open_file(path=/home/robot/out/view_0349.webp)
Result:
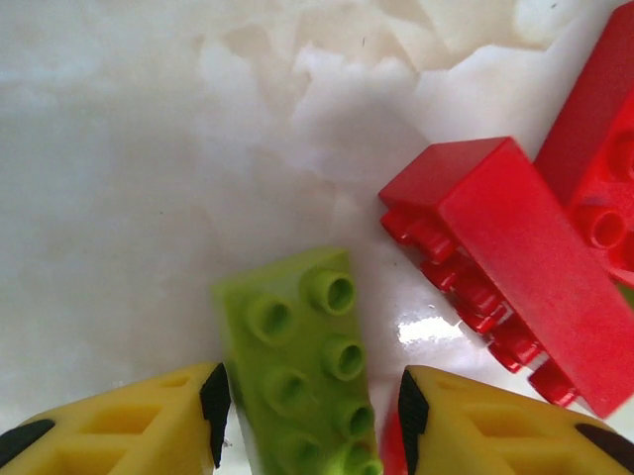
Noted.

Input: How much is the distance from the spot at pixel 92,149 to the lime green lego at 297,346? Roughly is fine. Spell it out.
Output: Six centimetres.
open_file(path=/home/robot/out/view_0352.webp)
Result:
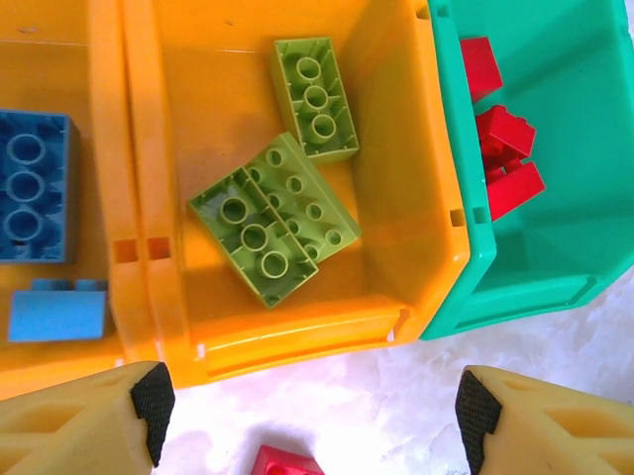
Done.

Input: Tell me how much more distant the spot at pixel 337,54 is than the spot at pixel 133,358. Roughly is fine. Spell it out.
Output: Nine centimetres.
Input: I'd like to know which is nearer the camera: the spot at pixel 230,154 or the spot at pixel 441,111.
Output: The spot at pixel 441,111.
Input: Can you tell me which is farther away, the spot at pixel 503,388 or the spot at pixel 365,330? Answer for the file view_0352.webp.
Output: The spot at pixel 365,330.
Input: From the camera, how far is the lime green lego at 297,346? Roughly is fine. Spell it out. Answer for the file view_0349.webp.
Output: Eight centimetres.
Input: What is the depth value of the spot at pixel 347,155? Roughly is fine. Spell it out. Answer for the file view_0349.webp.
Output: Ten centimetres.
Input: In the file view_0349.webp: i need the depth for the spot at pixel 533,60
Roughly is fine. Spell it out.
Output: Ten centimetres.
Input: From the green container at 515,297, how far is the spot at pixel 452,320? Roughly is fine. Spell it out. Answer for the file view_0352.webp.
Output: Five centimetres.
